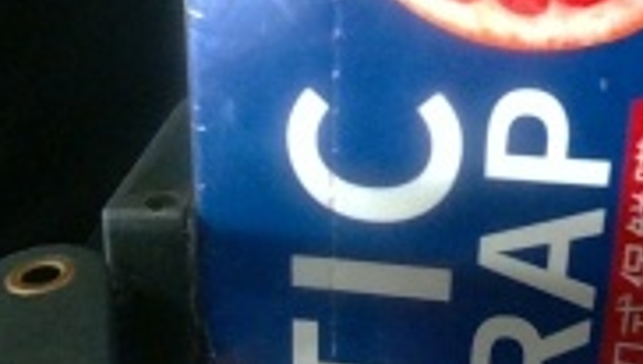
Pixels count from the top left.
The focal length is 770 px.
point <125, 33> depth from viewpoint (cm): 98.1
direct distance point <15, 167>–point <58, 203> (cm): 7.4
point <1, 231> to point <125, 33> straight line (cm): 30.0
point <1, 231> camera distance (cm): 101.7
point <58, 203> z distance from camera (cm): 103.5
